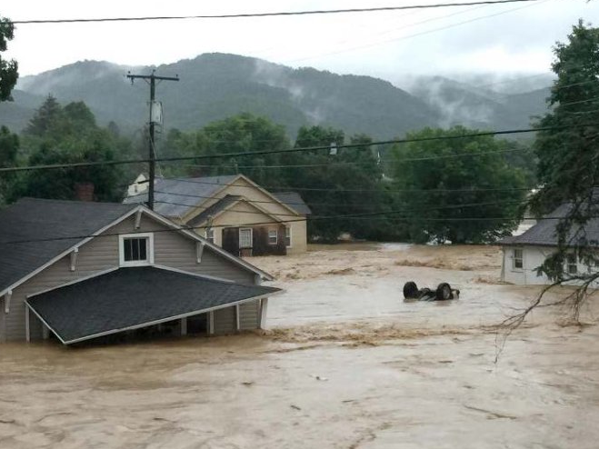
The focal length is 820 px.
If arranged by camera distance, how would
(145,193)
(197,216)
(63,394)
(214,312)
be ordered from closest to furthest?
1. (63,394)
2. (214,312)
3. (197,216)
4. (145,193)

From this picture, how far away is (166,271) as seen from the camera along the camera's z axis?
27.9 m

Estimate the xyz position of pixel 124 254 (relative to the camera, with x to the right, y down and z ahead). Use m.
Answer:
(-5.89, 0.99, 27.68)

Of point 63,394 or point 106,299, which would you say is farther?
point 106,299

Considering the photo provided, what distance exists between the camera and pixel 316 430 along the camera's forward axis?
659 inches

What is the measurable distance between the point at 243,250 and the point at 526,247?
26.5 meters

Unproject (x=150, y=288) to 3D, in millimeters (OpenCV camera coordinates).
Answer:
(-4764, 2049, 26331)

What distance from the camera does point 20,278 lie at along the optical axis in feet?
83.9

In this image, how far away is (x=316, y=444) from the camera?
51.7 ft

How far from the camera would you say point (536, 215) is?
14.5m

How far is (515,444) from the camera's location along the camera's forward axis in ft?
51.4

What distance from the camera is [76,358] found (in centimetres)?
2362

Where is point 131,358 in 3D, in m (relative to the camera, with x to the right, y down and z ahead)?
(-4.88, 3.89, 23.92)

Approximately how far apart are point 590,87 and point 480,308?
23.0 m

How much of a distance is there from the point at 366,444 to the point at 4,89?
25.3 m

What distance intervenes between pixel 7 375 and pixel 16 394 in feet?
7.28

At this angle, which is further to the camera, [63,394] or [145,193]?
[145,193]

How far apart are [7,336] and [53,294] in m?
1.90

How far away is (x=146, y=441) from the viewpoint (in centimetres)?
1582

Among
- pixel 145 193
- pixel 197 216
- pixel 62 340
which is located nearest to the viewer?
pixel 62 340

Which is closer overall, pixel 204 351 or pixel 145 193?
pixel 204 351

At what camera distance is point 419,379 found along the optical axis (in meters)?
21.7

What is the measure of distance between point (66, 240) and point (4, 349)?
13.4 feet
